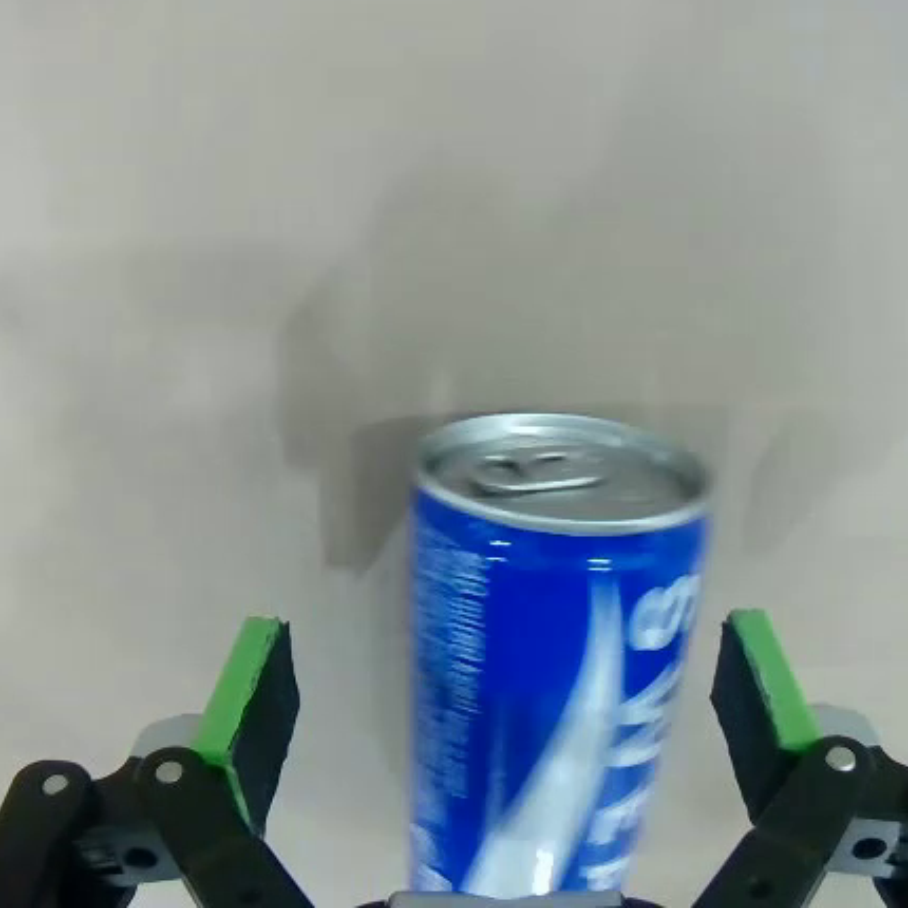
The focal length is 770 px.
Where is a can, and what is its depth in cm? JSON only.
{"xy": [558, 522], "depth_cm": 11.5}
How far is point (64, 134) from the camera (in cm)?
14.1
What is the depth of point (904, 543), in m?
0.159
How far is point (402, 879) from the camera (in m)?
0.198
